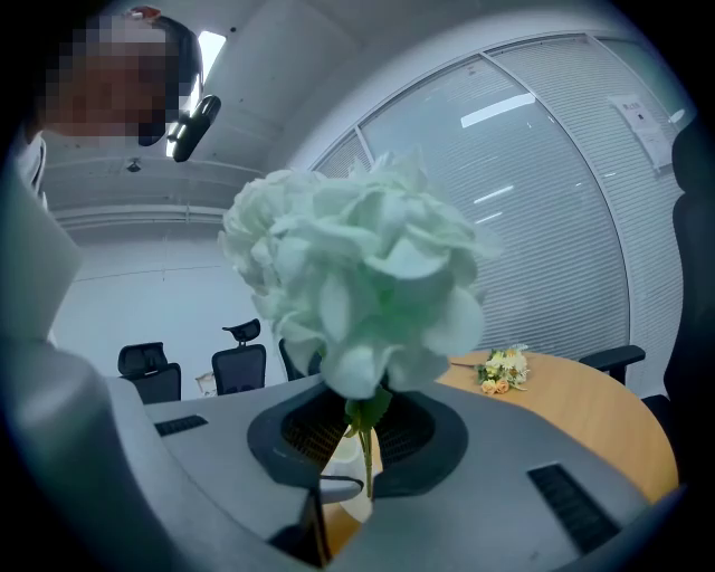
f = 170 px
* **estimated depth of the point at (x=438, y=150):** 75 cm.
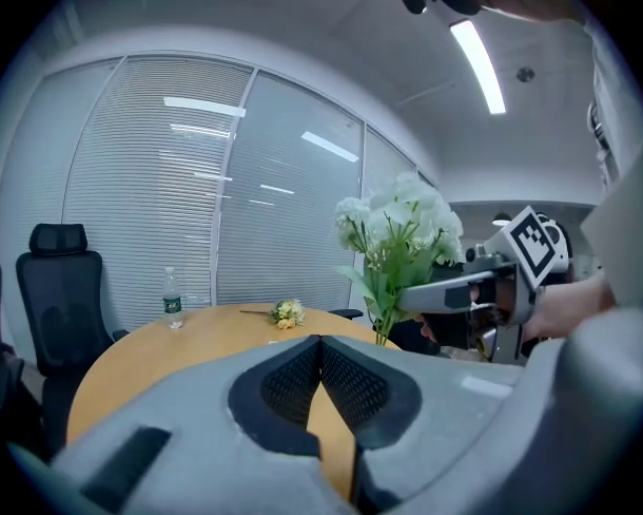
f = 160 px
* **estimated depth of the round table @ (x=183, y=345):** 38 cm.
